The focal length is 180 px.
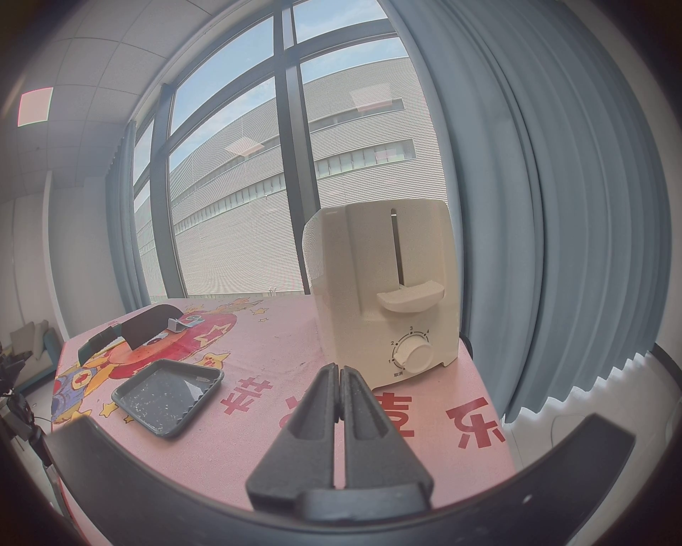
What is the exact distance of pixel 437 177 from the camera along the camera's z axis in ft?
2.012

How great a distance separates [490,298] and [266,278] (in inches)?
39.27

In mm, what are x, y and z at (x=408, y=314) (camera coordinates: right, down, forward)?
(53, 33, 138)

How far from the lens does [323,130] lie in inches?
28.45

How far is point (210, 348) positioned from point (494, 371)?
756 millimetres

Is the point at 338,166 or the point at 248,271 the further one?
the point at 248,271

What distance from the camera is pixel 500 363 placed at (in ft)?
1.385

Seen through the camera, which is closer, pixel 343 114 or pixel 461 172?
pixel 461 172

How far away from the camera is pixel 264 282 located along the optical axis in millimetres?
986

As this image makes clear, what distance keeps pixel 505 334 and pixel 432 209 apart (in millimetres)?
539

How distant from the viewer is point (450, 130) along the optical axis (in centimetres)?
39.8

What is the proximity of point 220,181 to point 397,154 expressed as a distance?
1.042 metres

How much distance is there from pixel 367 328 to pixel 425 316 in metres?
0.050

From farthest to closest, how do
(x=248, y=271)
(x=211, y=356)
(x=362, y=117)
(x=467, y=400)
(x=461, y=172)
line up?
(x=248, y=271) → (x=362, y=117) → (x=461, y=172) → (x=211, y=356) → (x=467, y=400)

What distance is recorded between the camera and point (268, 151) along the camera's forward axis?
2.674 feet

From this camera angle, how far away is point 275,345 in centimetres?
25.3

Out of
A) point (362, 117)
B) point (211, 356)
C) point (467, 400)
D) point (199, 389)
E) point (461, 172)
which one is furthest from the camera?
point (362, 117)

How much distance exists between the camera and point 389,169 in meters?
0.681

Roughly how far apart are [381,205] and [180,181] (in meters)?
1.807

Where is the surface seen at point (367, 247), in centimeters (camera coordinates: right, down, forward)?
(1.9, -1.7, 13.1)

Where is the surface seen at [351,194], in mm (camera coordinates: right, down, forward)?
(46, -329, 755)

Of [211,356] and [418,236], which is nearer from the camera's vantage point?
[418,236]

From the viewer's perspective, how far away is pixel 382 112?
2.056ft
